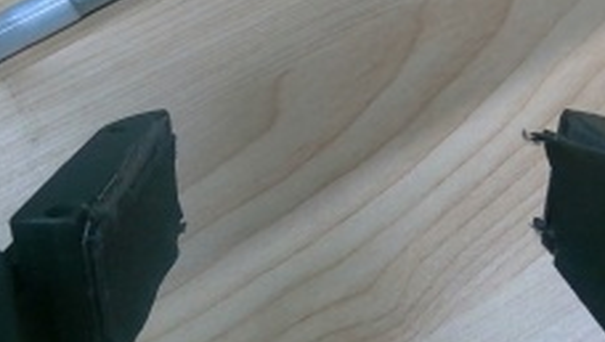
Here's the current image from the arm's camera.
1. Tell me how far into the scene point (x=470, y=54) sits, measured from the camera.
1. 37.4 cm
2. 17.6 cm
2
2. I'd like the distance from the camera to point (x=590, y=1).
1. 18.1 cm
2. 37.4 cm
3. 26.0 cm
1
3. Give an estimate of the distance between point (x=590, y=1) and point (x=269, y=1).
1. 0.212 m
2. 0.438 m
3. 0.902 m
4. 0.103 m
4
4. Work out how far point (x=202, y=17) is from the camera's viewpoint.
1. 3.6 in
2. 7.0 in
2
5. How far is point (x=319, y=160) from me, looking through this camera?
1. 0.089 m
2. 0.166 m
2
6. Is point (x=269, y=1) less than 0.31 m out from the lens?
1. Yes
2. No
1
